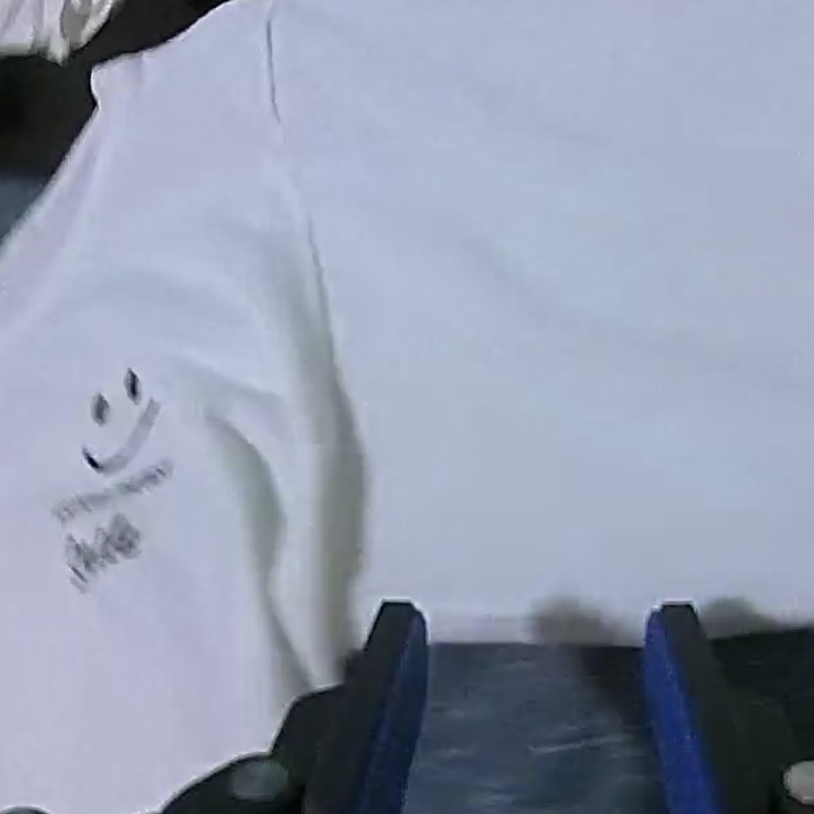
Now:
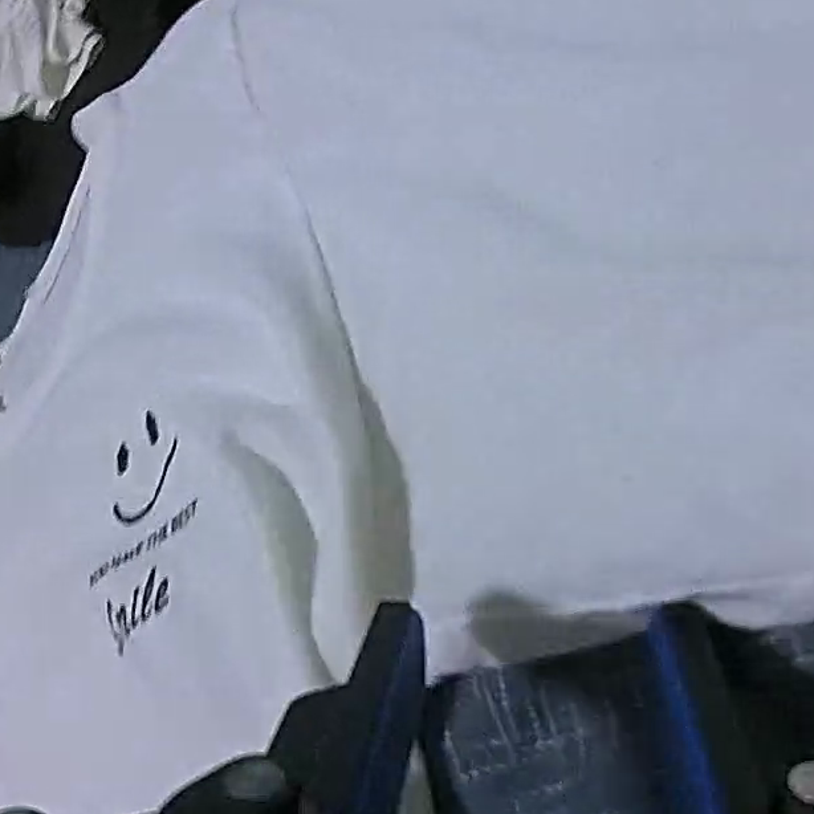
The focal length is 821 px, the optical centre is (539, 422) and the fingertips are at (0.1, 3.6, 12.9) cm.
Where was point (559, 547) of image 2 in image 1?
[512, 553]
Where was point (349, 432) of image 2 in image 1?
[324, 427]
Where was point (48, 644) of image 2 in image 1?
[0, 570]
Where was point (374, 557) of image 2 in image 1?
[333, 537]
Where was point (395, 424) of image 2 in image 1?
[366, 427]
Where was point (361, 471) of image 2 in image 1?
[331, 462]
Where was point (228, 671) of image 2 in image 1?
[192, 624]
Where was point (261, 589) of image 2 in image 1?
[231, 555]
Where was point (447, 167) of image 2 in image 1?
[434, 211]
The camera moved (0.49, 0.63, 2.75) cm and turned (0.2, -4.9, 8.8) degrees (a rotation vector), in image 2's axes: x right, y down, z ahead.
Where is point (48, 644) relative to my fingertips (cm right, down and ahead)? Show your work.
In image 1: (0, 570)
Lens distortion: too large to triangulate
Estimated depth ~ 25.4 cm
Right of the camera ~ -18.0 cm
Down from the camera ~ 8.2 cm
Offset = (right, down, depth) - fingertips = (-18.0, 8.2, 25.4) - (0.1, 3.6, 12.9) = (-18.1, 4.6, 12.5) cm
If I closed now, would that point be between the fingertips? no
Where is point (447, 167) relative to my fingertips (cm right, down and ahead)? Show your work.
In image 1: (434, 211)
Lens distortion: small
Corrected for the turn = (434, 211) rotated by (-0.2, 4.9, -8.8) degrees = (474, 229)
Disparity in y = 229 - 167 = 62 px
Pixels from centre = 229 - 422 = -193 px
Depth = (focal length * move down - pixels from centre * move ahead) / disparity = (821 * 0.63 - (-193) * 2.75) / 62 = (517.23 - (-530.75)) / 62 = 1047.98 / 62 = 16.9 cm
Right of the camera ~ -2.0 cm
Down from the camera ~ -5.5 cm
Offset = (right, down, depth) - fingertips = (-2.0, -5.5, 16.9) - (0.1, 3.6, 12.9) = (-2.1, -9.1, 4.0) cm
If I closed now, would that point be between the fingertips? no
